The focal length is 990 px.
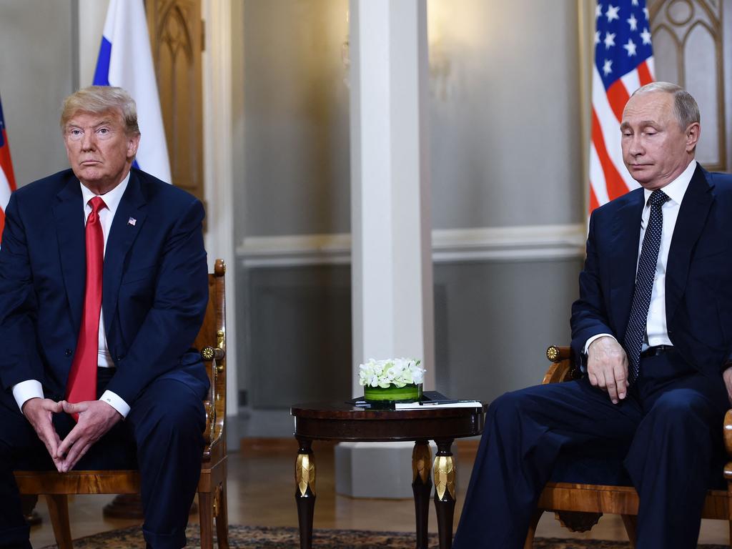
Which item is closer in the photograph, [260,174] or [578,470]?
[578,470]

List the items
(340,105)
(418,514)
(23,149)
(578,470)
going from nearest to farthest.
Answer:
(578,470), (418,514), (23,149), (340,105)

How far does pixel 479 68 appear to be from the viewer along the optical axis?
562 centimetres

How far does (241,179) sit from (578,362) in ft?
12.8

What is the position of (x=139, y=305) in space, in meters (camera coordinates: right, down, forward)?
(-0.61, 0.08, 2.69)

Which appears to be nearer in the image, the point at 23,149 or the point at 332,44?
the point at 23,149

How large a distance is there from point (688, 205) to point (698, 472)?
2.47 ft

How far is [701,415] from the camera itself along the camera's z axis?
2.16 meters

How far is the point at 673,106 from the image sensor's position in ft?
8.57

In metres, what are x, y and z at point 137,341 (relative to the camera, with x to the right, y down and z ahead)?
(-0.60, 0.17, 2.60)

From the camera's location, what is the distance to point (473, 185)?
564cm

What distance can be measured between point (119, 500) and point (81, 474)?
5.50ft

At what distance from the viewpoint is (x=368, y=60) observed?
4.48m

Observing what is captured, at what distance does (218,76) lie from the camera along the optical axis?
607 cm

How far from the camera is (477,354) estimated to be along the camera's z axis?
5.61 meters

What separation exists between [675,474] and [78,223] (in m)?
1.68

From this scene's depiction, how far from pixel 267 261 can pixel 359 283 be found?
1.75 m

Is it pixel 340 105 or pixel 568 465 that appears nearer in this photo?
pixel 568 465

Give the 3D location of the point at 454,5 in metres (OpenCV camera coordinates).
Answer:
(0.50, -1.53, 5.64)

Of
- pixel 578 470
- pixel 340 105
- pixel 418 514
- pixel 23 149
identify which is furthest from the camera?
pixel 340 105

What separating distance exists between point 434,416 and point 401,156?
6.46 feet

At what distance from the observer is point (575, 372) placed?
274cm

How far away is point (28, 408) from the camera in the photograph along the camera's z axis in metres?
2.48
